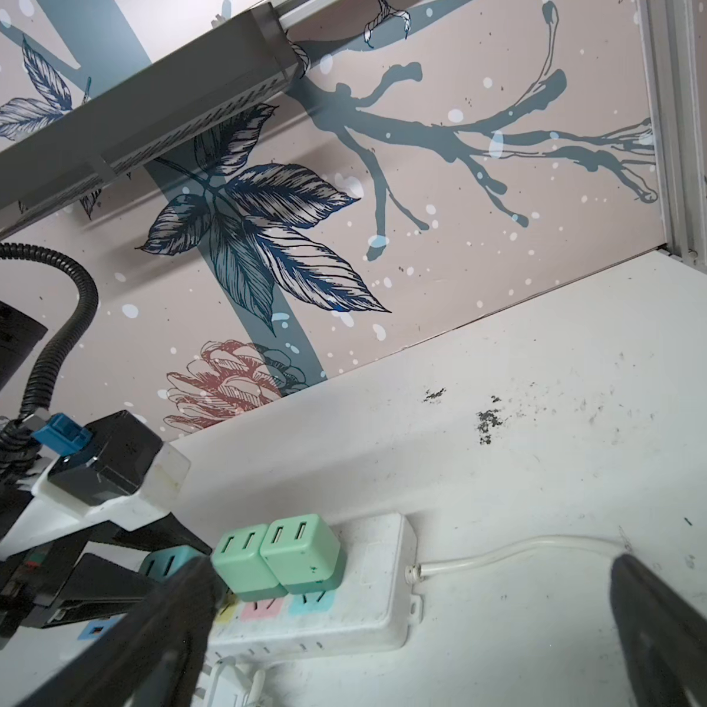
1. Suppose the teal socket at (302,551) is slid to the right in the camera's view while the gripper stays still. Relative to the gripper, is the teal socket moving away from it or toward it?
Toward it
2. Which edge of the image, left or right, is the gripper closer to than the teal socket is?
Right
